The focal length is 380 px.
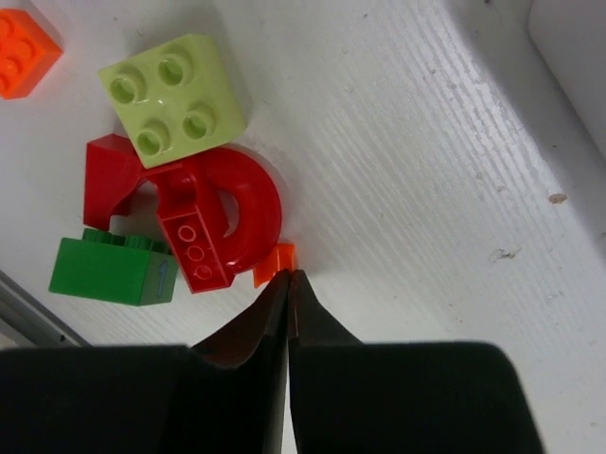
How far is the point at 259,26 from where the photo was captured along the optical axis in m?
0.116

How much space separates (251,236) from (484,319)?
4.08 inches

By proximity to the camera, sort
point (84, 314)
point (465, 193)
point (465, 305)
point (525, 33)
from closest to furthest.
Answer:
point (525, 33), point (465, 193), point (465, 305), point (84, 314)

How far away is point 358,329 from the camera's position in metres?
0.165

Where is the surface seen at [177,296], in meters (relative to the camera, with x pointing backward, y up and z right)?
(-0.166, -0.030, -0.057)

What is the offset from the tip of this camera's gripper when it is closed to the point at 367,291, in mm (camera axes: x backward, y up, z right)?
(-7, -7, 31)

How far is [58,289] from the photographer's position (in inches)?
4.89

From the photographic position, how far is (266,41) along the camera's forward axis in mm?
118

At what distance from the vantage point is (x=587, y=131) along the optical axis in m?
0.121

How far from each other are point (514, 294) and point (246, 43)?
5.45 inches

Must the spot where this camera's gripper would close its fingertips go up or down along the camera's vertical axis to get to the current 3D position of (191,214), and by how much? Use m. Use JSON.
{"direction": "up", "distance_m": 0.024}

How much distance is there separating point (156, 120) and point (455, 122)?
0.314ft

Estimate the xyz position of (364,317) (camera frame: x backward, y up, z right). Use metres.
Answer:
(-0.162, -0.038, 0.026)

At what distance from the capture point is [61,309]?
176mm

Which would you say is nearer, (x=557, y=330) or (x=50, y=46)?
(x=50, y=46)

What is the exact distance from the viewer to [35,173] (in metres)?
0.146

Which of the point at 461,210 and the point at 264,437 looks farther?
the point at 461,210

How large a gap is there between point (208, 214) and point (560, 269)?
135 millimetres

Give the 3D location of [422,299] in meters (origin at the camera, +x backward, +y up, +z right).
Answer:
(-0.155, -0.029, 0.049)

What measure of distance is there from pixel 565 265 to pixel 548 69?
0.074m

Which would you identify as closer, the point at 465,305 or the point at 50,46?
the point at 50,46

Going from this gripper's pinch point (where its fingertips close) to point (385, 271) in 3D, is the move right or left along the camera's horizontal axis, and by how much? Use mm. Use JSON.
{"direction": "right", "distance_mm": 38}

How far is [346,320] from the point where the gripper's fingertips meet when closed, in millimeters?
34

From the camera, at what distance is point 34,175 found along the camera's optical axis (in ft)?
0.478

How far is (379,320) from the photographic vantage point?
162 millimetres

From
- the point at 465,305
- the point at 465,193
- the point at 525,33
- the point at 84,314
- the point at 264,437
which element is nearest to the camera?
the point at 264,437
